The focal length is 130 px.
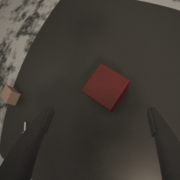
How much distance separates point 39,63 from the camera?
0.25m

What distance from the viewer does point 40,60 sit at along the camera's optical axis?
247 millimetres

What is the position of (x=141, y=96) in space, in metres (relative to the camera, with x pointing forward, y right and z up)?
(0.187, 0.077, -0.010)

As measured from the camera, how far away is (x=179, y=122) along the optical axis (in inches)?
6.42

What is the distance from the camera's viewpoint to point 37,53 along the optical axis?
0.834ft

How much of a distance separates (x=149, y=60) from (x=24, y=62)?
24.9 centimetres

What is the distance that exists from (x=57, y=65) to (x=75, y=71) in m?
0.04

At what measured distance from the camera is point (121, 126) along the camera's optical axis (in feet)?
0.60

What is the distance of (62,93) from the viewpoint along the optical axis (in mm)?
219

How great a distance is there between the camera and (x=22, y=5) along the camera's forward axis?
0.33 m

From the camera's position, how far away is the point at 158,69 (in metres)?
0.19

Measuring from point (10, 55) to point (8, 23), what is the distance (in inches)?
5.46

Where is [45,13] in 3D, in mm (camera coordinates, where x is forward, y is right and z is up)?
(287, -122, 189)

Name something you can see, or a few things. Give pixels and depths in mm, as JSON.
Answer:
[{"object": "cube", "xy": [106, 87], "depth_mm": 158}, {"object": "block", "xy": [10, 95], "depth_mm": 215}]
